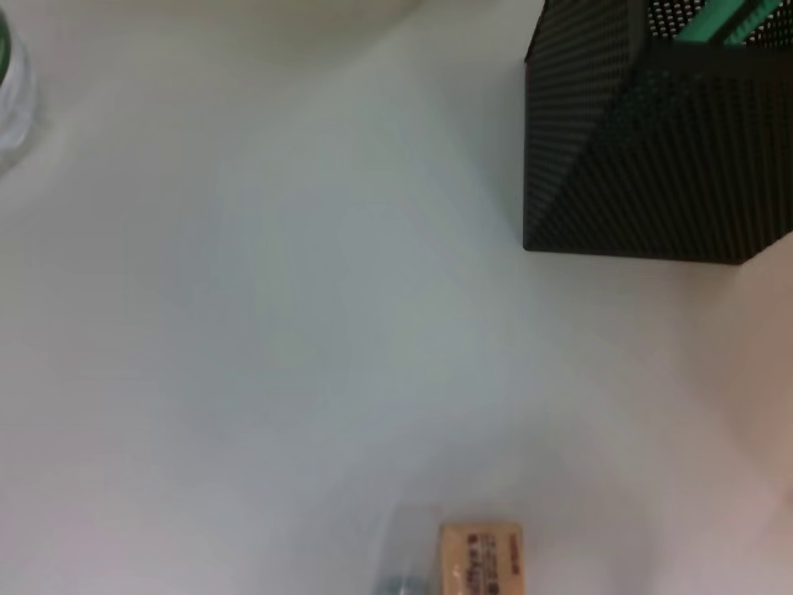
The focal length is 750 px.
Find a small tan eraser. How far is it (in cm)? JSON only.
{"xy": [480, 554], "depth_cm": 19.8}
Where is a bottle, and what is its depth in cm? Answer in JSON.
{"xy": [17, 81], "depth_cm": 21.9}
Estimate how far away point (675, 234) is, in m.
0.218
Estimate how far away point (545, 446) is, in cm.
22.0
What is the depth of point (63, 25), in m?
0.248
